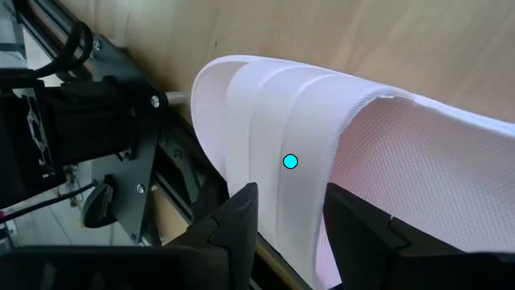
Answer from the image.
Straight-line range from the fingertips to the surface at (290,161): 1.5 cm.
